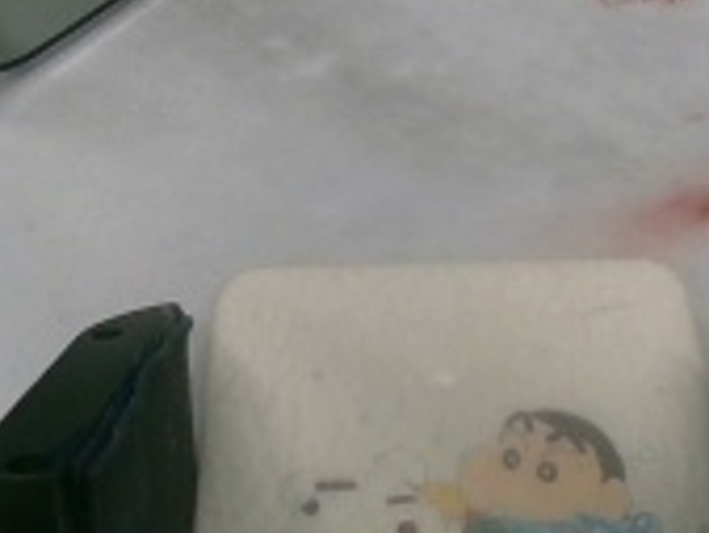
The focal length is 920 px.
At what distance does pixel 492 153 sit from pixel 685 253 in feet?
0.099

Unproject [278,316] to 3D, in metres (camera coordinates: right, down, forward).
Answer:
(-0.008, 0.005, 0.095)

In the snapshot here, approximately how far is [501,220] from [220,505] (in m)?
0.059

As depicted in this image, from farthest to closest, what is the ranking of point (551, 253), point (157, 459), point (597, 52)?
point (597, 52) > point (551, 253) > point (157, 459)

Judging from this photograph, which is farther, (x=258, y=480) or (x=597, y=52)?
(x=597, y=52)

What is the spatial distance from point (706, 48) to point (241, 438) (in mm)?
100

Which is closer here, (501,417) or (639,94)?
(501,417)

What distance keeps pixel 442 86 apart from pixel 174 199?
0.043 m

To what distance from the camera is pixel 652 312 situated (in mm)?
93

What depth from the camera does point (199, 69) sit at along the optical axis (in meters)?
0.142

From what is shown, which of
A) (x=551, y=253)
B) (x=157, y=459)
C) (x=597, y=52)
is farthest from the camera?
(x=597, y=52)

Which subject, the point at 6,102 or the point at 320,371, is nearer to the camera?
the point at 320,371

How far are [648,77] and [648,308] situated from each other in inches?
2.28

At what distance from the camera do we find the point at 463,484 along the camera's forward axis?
0.273 feet

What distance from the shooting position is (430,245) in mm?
122

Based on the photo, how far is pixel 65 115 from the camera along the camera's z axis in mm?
137

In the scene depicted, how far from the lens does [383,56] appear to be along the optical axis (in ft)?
0.468

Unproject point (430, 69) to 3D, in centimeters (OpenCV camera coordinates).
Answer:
(1.2, -3.0, 14.1)

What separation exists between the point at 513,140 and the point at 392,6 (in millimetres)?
33

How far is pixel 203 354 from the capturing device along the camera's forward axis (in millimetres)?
99

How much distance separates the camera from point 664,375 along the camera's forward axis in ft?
0.293

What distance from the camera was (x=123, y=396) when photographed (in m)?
0.075

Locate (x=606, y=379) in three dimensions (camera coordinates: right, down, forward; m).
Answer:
(0.025, 0.011, 0.089)
